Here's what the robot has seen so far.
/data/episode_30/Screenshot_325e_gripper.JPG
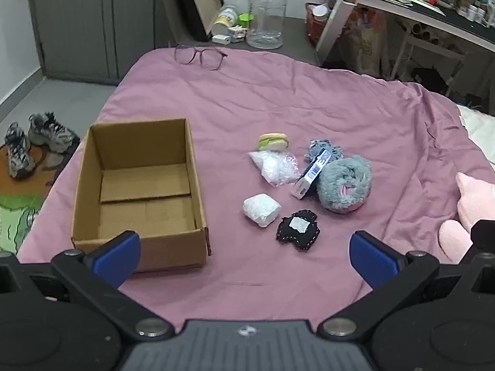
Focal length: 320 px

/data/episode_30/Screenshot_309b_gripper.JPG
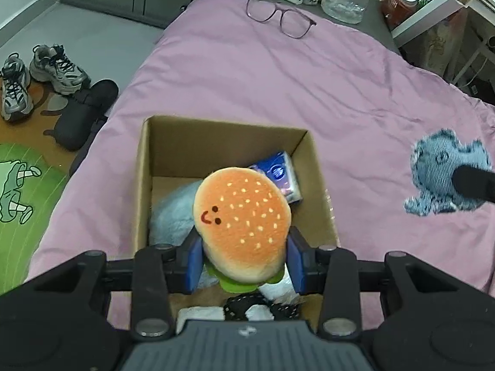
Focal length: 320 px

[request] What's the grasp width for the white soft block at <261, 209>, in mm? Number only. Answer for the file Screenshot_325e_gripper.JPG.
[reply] 50
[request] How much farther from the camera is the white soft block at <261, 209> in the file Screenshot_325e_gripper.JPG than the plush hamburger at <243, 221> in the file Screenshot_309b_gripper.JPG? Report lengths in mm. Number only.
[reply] 318
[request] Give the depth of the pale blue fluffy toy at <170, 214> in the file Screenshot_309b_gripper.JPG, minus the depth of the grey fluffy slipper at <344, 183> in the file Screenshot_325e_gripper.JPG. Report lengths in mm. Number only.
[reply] -205
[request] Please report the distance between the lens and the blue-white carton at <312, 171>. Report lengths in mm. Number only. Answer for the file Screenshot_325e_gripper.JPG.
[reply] 473
